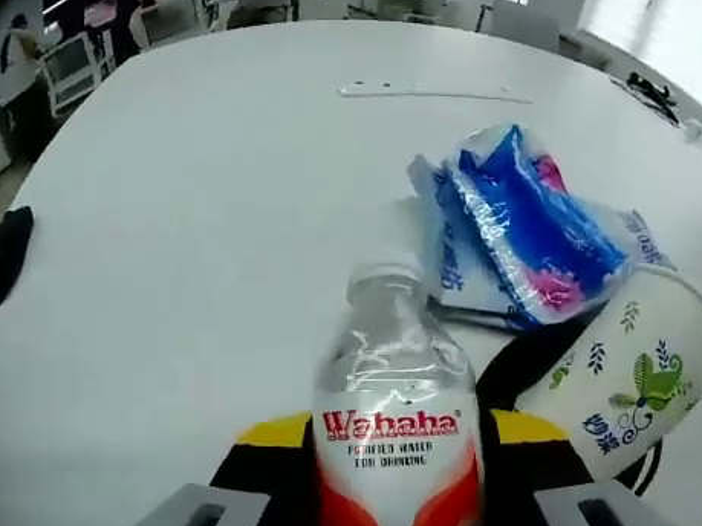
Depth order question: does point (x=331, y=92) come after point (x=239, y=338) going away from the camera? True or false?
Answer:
true
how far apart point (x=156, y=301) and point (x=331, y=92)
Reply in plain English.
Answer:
Somewhere around 28.7 centimeters.
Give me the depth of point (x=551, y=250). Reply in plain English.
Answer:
Somewhere near 16.2 centimeters.
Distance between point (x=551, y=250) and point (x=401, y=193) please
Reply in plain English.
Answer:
They're about 10.8 centimeters apart.
